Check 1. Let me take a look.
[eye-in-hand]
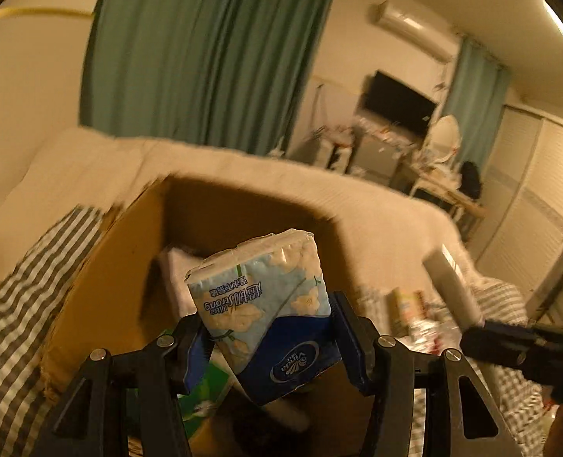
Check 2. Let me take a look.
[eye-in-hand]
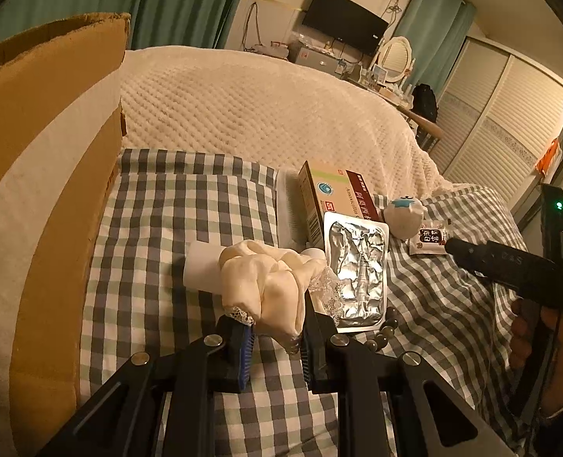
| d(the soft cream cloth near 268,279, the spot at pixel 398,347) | 0.145 m |
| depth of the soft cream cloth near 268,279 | 0.095 m |
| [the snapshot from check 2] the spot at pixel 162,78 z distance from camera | 0.242 m |
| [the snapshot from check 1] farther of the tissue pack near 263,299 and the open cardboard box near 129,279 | the open cardboard box |
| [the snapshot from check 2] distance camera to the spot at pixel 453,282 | 0.215 m |
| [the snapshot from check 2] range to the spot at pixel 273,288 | 0.093 m |
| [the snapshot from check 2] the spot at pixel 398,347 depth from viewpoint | 0.164 m |
